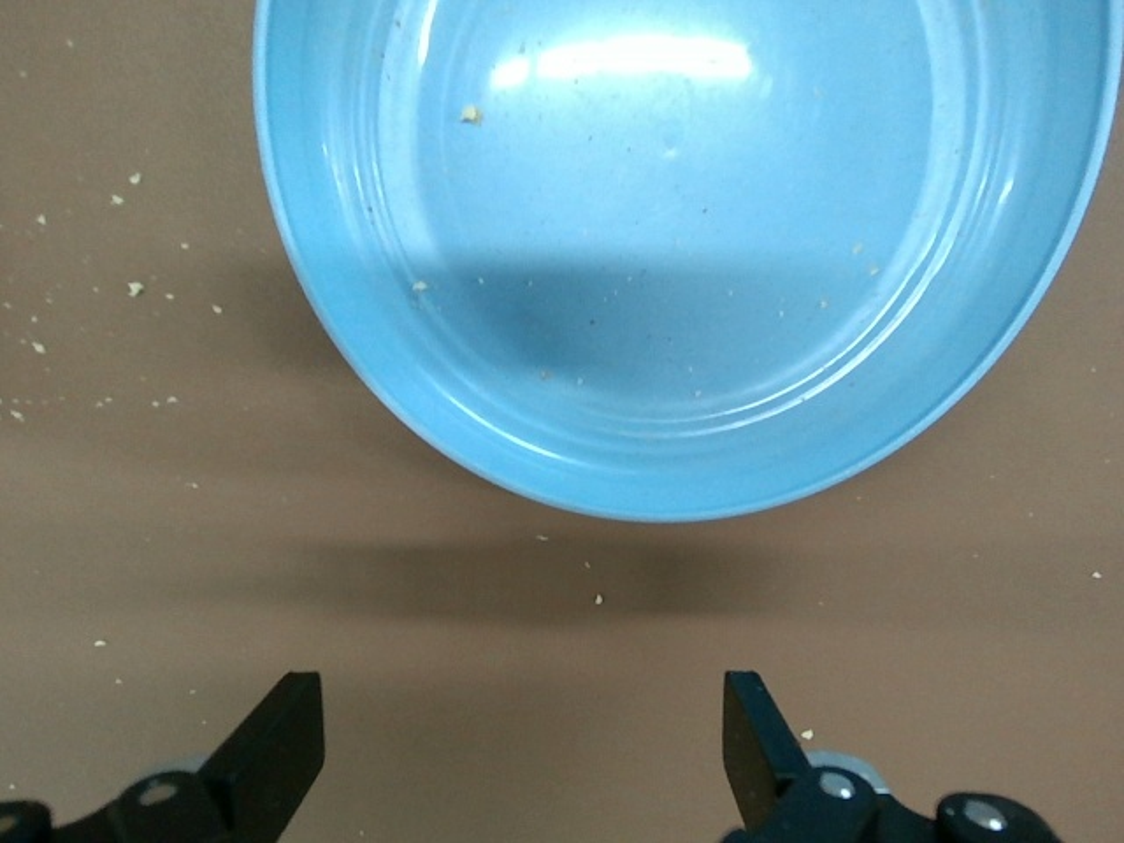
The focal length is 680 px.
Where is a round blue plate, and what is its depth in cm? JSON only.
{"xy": [664, 259], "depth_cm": 18.8}
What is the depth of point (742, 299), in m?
0.191
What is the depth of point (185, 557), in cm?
22.4
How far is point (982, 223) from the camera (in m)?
0.175
